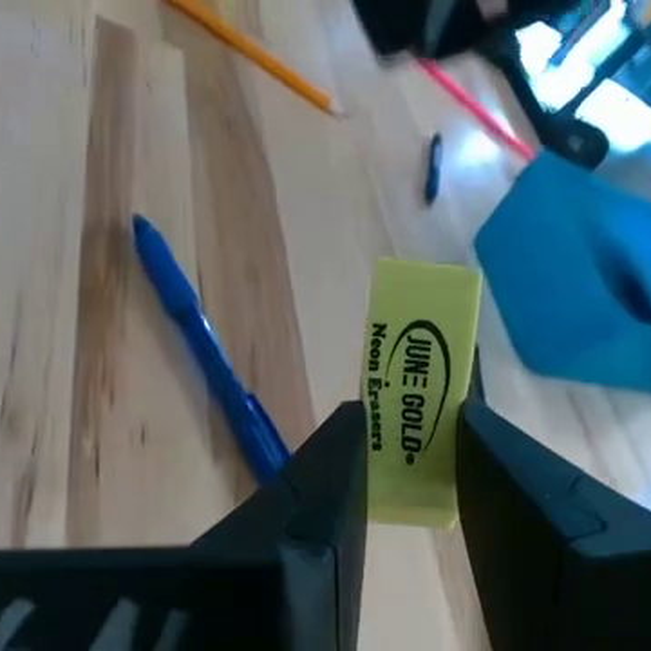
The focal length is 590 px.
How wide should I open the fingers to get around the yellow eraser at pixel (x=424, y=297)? About 1.8 cm
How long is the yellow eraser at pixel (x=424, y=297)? About 4.7 cm
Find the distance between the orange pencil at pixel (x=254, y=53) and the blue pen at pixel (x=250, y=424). About 24.3 cm
